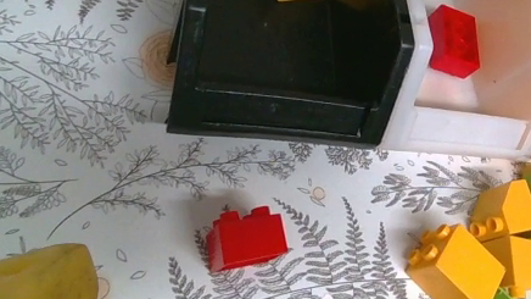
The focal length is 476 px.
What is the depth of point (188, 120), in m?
0.23
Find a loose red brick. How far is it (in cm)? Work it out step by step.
Position in the image: (246, 237)
Endpoints: (240, 214), (250, 265)
Size in the image = √((250 - 240)² + (265 - 214)²) = 52 px
Physical size ≈ 2.3 cm
Distance from the camera = focal length × physical size / size in the image = 476 × 2.3 / 52 = 21.1 cm
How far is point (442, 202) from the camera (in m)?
0.31
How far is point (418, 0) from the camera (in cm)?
27.2
